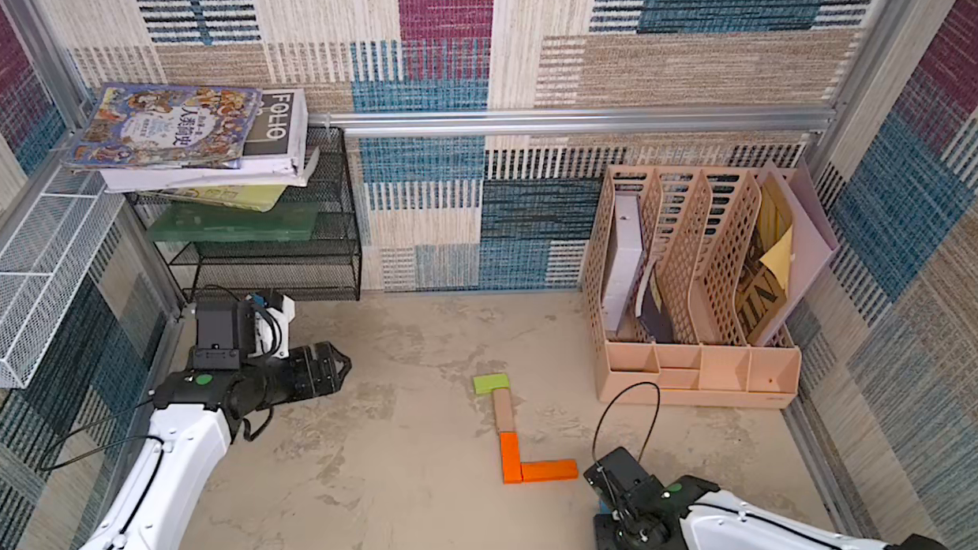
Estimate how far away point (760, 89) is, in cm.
94.3
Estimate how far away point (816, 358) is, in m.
1.057
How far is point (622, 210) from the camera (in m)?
1.058
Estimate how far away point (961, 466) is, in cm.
76.3
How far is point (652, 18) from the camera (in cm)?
85.6
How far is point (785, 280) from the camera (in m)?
0.920
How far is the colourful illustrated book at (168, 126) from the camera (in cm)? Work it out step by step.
Edge pixels: (82, 124), (253, 127)
True span ~ 23.7 cm
Span in pixels = sqrt((253 - 82)**2 + (127 - 124)**2) = 171 px
Focal length ~ 600 px
Distance from the camera = focal length * true span / span in pixels = 600 * 23.7 / 171 = 83.2 cm
